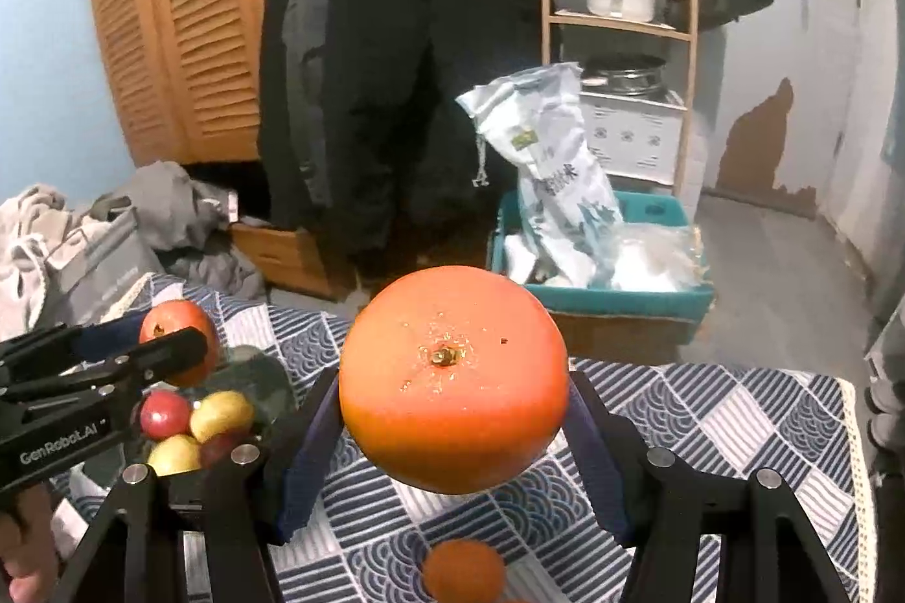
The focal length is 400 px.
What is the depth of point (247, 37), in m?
0.626
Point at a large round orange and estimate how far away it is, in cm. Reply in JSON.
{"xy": [453, 364], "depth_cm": 9.5}
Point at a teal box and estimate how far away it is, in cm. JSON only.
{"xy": [687, 305], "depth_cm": 52.0}
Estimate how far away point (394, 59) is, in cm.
53.9
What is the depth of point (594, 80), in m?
0.733
